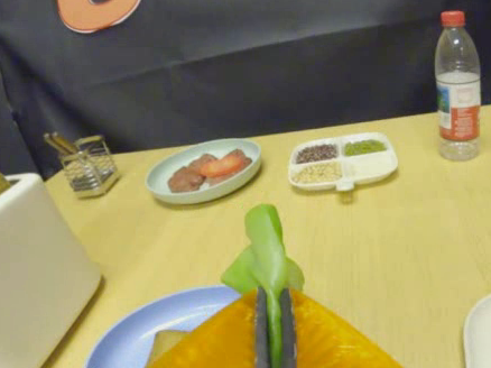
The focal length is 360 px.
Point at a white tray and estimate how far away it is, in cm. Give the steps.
Pixel: (366, 168)
Opposite edges: (288, 170), (396, 155)
Apparent size = √((396 − 288)² + (170 − 155)²) = 109 px
True size ≈ 16.3 cm
Depth = focal length × true size ÷ apparent size = 360 × 16.3 ÷ 109 = 53.8 cm
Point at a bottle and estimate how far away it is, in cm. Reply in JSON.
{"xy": [455, 56], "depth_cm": 43.4}
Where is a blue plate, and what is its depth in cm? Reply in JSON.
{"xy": [182, 311], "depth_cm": 27.9}
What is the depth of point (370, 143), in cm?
58.5
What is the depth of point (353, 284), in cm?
30.9
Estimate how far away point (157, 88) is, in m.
0.873
